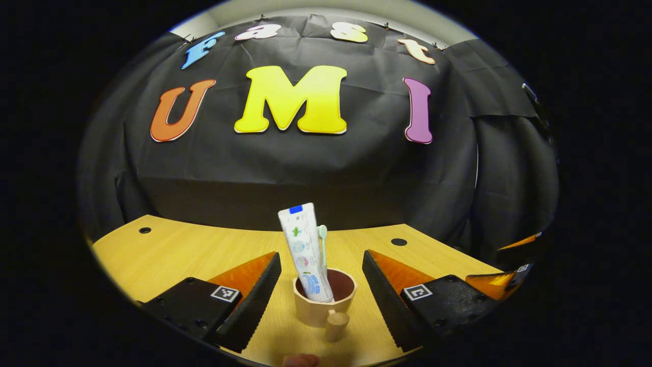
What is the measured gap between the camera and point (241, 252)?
37.0cm

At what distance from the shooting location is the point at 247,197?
0.452m

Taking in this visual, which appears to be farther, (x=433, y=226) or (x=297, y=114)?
(x=433, y=226)

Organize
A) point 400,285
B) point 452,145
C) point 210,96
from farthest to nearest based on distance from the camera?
point 452,145 > point 210,96 > point 400,285

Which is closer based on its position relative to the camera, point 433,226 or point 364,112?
point 364,112

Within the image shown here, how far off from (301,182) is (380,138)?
29.9 centimetres

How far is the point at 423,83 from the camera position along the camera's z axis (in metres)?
0.449

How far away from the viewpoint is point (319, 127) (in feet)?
1.496

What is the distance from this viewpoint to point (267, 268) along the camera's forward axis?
10.7 centimetres

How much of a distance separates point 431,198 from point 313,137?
546 millimetres

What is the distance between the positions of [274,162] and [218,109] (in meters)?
0.295

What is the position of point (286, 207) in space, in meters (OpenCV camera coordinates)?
(-0.118, 0.068, 0.488)

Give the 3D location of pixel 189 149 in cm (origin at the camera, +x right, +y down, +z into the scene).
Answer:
(-44.2, -14.3, 38.0)

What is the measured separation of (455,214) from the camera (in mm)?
642

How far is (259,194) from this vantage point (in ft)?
1.507

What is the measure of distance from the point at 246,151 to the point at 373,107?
0.432m

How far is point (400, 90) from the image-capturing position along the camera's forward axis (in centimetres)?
45.3

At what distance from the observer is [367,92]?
45.1cm

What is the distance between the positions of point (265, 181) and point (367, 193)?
32.5 cm

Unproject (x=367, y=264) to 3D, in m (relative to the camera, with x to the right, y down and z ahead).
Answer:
(0.038, 0.078, 0.127)

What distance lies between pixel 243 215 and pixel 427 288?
20.05 inches

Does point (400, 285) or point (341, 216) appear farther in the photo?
point (341, 216)

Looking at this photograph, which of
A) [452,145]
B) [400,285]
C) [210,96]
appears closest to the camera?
[400,285]
